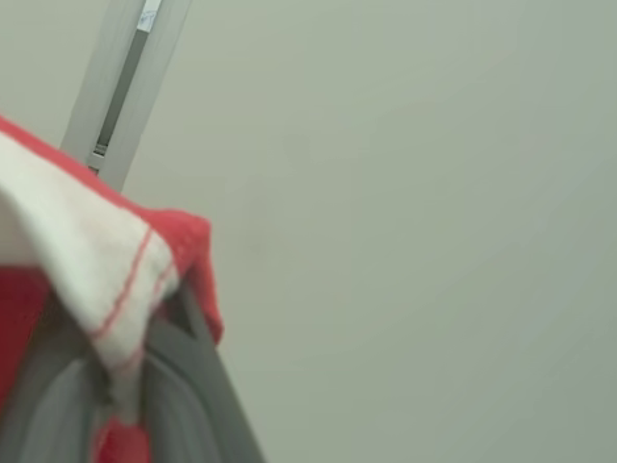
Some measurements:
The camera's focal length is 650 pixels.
Please report the distance between the lens and point (x=612, y=128). Roughly is fine.
roughly 84 centimeters
Can you tell how far point (x=500, y=238) is from the camera? Roughly is fine.
roughly 81 centimeters
Any idea how far point (x=551, y=130) is from point (x=516, y=291)? Roughly is fine.
roughly 18 centimeters
How far from the camera would you say point (x=567, y=30) is? Roughly is fine.
roughly 83 centimeters
